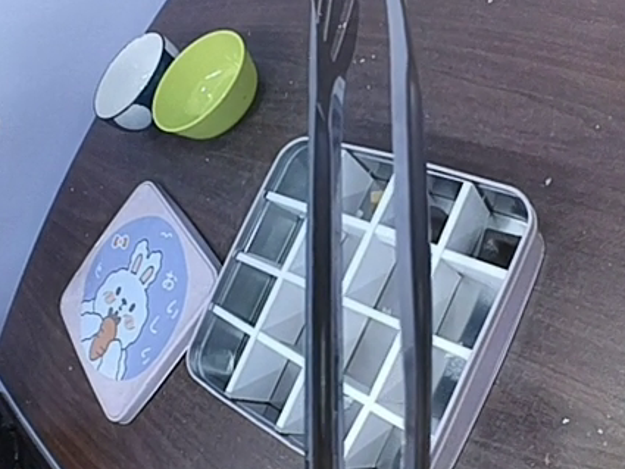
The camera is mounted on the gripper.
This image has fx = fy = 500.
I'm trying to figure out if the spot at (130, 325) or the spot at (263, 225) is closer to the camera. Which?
the spot at (263, 225)
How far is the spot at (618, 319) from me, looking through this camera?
~24.7 centimeters
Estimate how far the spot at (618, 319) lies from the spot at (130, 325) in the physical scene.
~40.1 centimeters
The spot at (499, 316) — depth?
~24.1 centimeters
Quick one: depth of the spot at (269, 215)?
~34.5 centimeters
